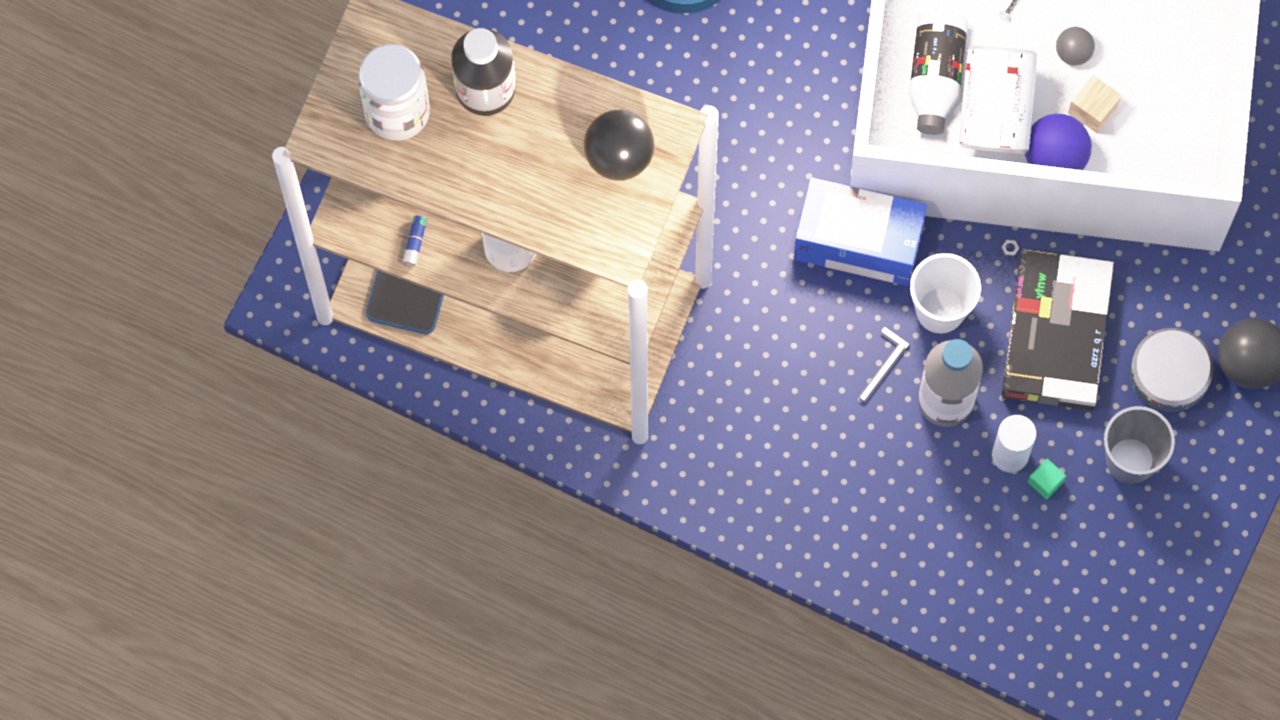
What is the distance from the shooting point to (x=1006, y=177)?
4.262m

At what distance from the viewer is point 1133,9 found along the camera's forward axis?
14.687 ft

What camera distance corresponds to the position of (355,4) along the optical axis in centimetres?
392.0

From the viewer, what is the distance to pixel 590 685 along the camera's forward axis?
16.826ft

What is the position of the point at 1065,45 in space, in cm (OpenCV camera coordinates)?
(45.6, -33.7, 442.5)

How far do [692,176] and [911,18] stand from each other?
298 mm

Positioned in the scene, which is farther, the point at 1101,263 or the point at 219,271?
the point at 219,271

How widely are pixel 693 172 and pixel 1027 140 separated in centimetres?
36.1

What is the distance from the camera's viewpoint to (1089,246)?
4.405m

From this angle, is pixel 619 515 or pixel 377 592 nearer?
pixel 619 515

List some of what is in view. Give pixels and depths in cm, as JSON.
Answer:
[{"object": "hex key", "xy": [887, 363], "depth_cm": 436.1}, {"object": "bottle", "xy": [483, 72], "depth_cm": 379.9}]

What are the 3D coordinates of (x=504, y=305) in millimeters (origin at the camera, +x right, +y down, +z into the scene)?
(-135, -54, 4109)

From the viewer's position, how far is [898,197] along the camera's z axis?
4343 millimetres

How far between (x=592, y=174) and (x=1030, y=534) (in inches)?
28.70

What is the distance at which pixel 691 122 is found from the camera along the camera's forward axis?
3.886 meters

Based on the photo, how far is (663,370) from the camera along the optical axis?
4360 millimetres

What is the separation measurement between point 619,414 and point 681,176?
53.1cm

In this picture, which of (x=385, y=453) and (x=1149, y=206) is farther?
(x=385, y=453)
